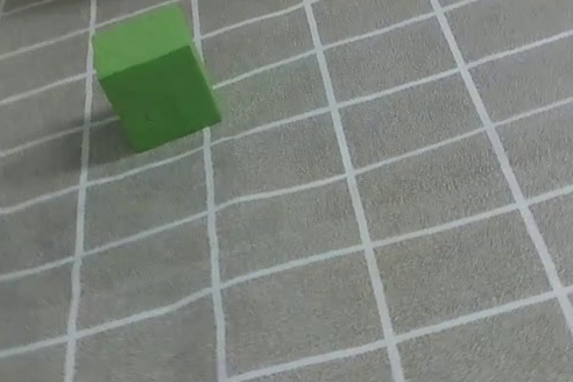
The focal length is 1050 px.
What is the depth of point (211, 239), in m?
0.355
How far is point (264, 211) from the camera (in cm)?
35.7
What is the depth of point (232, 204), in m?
0.365
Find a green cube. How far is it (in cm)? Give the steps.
Location: (150, 75)
Edge pixels: (131, 19), (174, 138)
Span in the image = √((174 - 131)² + (138 - 19)²) = 127 px
Actual span ≈ 4.8 cm
Depth = focal length · actual span / span in the image = 1050 · 4.8 / 127 = 39.7 cm
